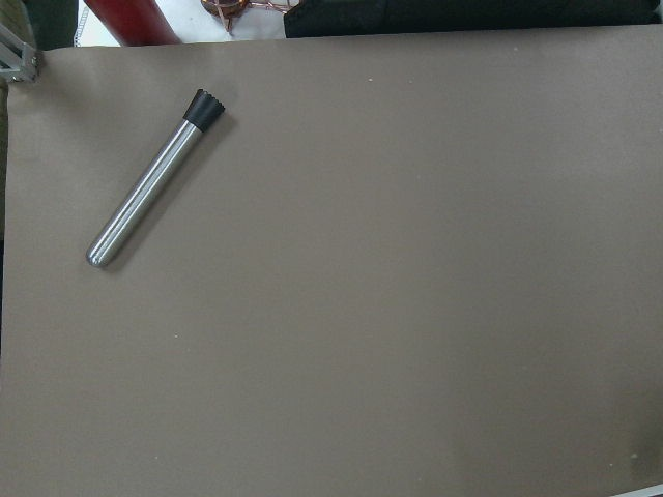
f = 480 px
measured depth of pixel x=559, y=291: 18.9 in
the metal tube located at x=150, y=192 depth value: 19.2 in
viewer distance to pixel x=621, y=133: 19.7 in
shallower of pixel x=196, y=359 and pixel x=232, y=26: Pixel x=196, y=359
